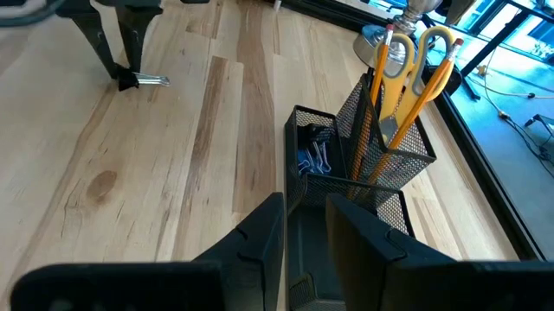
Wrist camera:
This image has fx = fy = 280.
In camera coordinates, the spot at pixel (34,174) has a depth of 21.6 cm.
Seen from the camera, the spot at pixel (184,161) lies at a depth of 26.9 cm.
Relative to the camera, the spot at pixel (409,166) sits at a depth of 24.3 cm.
